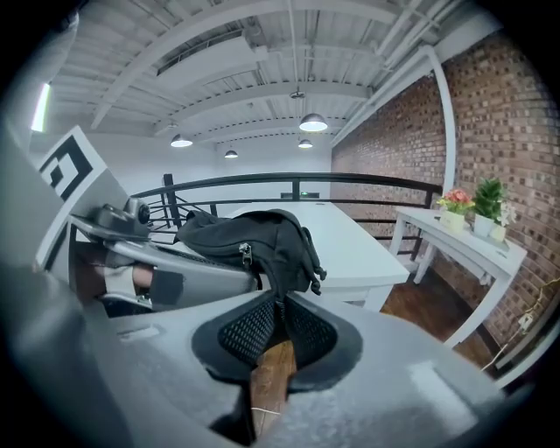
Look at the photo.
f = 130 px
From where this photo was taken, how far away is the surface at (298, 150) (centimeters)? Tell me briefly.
553 centimeters or so.
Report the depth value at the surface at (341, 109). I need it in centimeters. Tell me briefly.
Estimated at 295 centimeters.
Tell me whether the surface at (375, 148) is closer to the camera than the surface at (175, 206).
no
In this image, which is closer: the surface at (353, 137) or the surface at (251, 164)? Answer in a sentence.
That's the surface at (353, 137).
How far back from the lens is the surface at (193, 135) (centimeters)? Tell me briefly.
Estimated at 400 centimeters.
